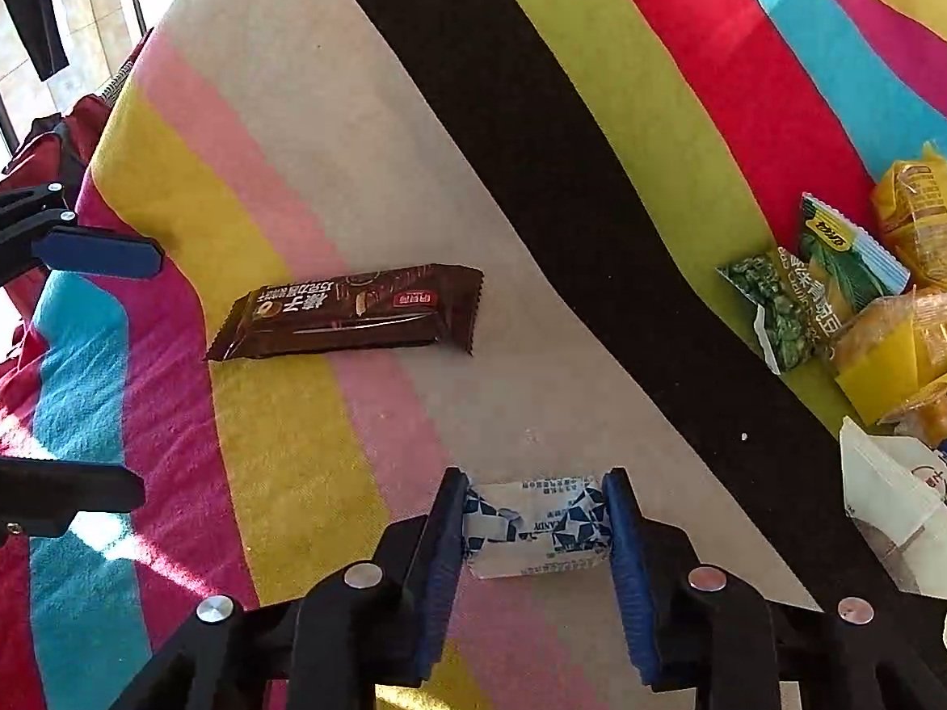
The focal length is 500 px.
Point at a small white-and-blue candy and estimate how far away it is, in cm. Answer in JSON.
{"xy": [538, 529], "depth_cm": 11.0}
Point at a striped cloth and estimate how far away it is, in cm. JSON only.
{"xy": [387, 164], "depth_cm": 16.3}
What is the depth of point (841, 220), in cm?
15.2
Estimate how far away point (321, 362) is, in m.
0.16
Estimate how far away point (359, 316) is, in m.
0.16
